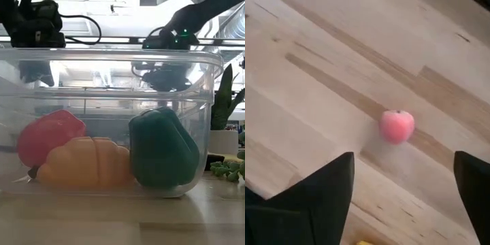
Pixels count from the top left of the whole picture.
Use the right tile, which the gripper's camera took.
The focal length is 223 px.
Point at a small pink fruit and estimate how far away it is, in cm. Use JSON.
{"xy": [396, 127], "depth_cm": 19.7}
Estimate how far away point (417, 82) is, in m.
0.215
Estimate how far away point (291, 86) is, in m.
0.223
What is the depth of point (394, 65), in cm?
21.4
